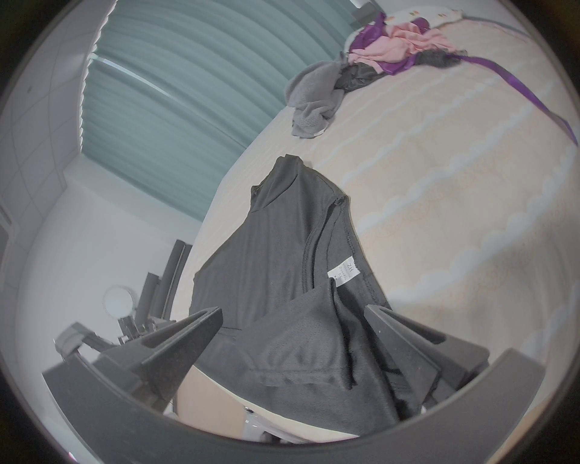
the point at [160, 266] depth from viewpoint: 185cm
depth offset the point at [250, 128] relative to the point at [249, 270]: 111cm
shallower of the point at [304, 211] and the point at [219, 146]: The point at [304, 211]
